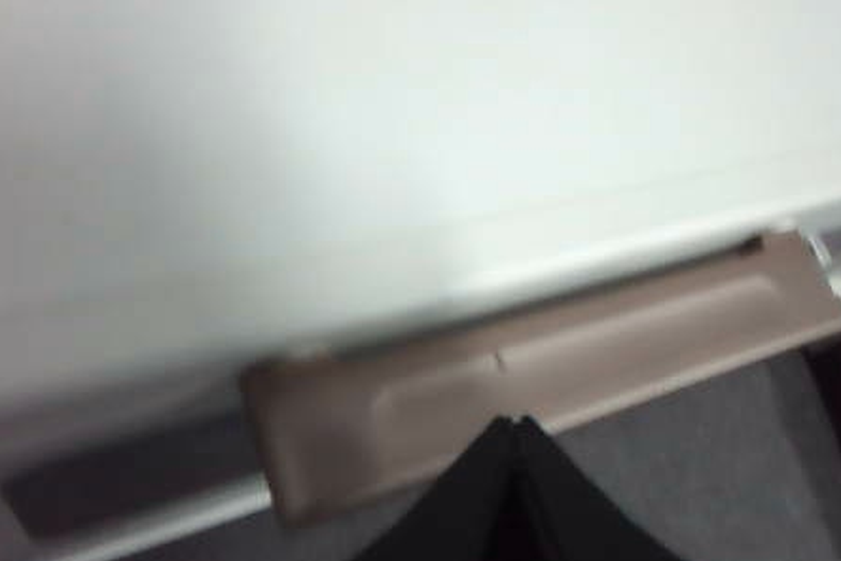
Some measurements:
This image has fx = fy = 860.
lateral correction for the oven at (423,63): left
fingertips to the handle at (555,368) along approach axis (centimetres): 4.9
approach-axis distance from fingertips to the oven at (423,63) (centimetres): 7.2
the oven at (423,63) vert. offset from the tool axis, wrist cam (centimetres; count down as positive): -5.0
